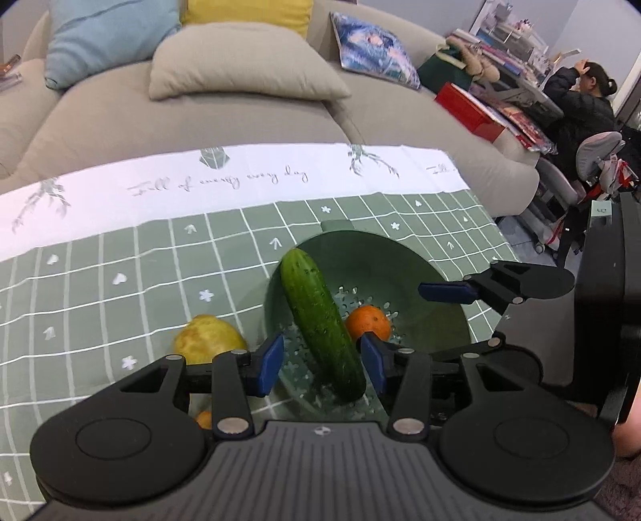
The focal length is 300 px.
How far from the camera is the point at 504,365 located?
4.94 inches

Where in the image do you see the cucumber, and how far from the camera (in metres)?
(321, 325), 0.239 metres

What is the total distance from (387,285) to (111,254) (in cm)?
32.2

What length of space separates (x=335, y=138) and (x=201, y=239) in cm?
37.4

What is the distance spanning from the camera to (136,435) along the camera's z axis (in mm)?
49

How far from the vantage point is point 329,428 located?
61mm

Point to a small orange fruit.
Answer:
(204, 419)

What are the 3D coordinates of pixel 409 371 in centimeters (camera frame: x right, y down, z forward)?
(2.8, 3.3, 8.8)

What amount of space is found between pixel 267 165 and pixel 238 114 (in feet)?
0.55

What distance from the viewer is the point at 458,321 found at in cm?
27.2

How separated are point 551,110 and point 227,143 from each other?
155.1 cm

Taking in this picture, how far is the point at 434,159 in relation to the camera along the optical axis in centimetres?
62.5

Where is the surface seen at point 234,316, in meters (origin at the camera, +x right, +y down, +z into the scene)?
(-0.088, 0.048, 0.286)

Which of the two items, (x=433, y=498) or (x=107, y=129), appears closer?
(x=433, y=498)

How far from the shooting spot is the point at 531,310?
14.6cm

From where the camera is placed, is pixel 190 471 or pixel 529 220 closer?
pixel 190 471

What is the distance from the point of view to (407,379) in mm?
83

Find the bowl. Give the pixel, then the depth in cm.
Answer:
[405,256], 30.6 cm

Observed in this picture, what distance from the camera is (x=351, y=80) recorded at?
30.86 inches

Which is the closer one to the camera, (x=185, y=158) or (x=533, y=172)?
(x=185, y=158)
